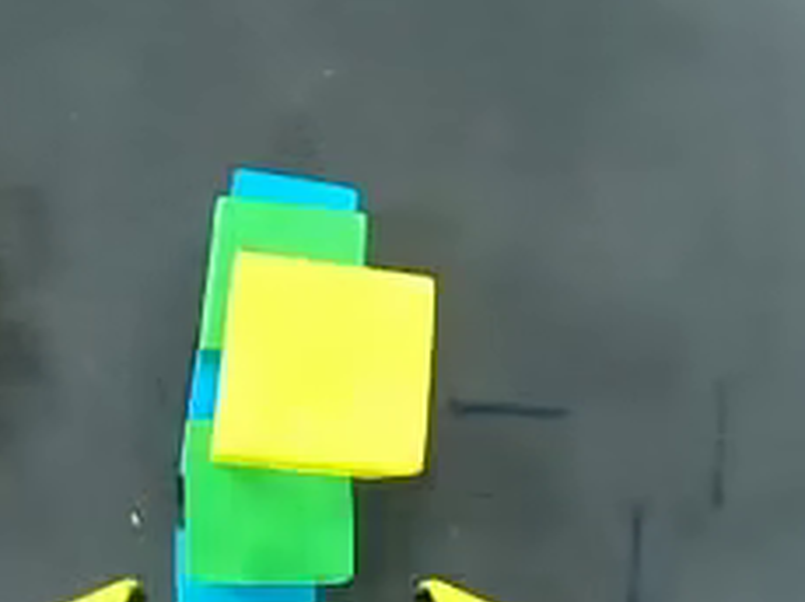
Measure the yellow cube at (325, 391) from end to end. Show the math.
True span ≈ 3.0 cm
Edges: (316, 470), (340, 265)
Span in the image = sqrt((340 - 316)^2 + (470 - 265)^2) = 206 px
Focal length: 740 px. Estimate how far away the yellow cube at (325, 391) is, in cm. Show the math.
Depth = focal length * true span / span in the image = 740 * 3.0 / 206 = 10.8 cm
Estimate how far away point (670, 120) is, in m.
0.232
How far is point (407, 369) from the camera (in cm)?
10.6
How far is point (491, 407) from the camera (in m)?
0.199
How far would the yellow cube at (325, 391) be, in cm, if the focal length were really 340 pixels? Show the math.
Depth = focal length * true span / span in the image = 340 * 3.0 / 206 = 5.0 cm
